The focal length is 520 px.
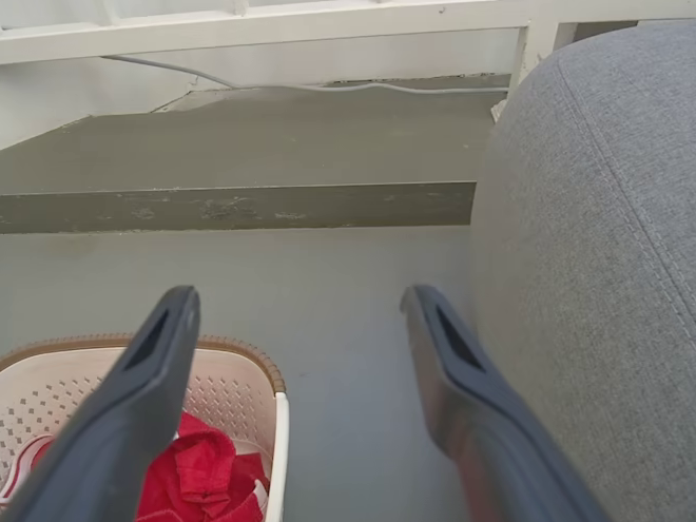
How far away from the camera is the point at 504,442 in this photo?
74mm

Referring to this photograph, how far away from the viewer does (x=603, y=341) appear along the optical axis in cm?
24.8

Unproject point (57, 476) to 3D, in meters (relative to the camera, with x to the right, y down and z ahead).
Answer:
(-0.040, 0.030, 0.066)

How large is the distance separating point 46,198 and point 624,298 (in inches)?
29.95

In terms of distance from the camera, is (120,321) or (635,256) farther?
(120,321)

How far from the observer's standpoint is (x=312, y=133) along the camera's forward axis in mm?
817

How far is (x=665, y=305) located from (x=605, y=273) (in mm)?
36

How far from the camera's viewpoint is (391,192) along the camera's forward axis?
0.709 m

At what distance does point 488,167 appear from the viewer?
17.84 inches

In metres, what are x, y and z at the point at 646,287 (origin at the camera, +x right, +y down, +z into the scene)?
(0.128, 0.011, 0.240)

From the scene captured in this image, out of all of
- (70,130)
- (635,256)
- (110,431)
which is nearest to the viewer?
(110,431)

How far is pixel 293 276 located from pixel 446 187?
0.233 meters

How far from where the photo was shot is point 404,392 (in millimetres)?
552

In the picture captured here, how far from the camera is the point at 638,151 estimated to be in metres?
0.290

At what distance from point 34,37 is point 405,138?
566mm

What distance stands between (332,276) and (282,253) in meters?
0.086

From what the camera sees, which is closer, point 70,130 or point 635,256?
point 635,256

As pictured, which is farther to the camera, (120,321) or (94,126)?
(94,126)

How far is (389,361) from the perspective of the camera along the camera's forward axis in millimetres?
582

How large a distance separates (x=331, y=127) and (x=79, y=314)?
1.536ft

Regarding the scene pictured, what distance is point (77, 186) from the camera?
73.9 centimetres

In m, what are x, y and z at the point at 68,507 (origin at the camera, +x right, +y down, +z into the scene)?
(-0.037, 0.032, 0.063)

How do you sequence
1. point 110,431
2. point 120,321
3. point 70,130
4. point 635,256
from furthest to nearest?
point 70,130, point 120,321, point 635,256, point 110,431
